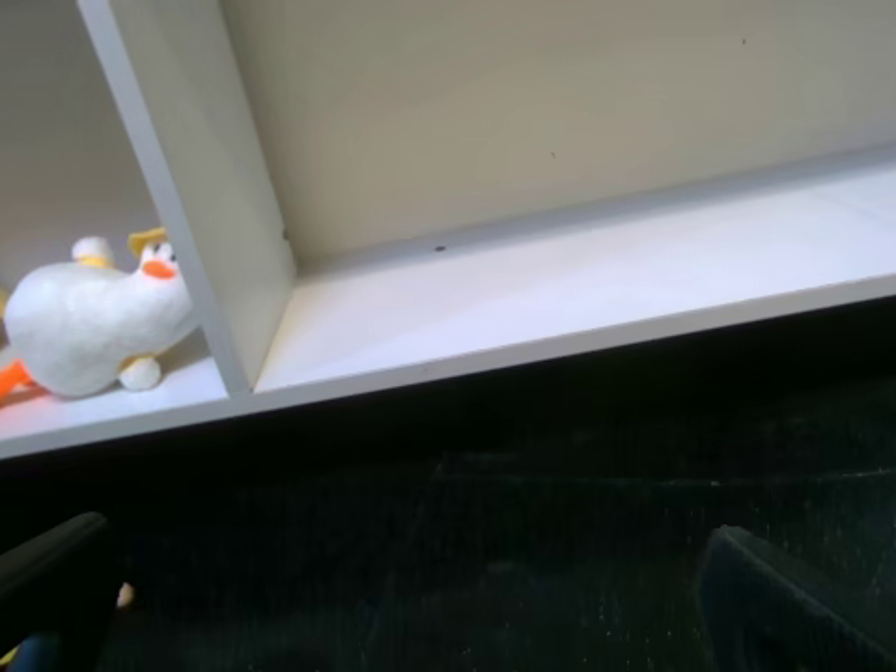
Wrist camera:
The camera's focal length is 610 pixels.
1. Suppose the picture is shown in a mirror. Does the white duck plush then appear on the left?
No
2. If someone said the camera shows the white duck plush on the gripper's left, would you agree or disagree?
Agree
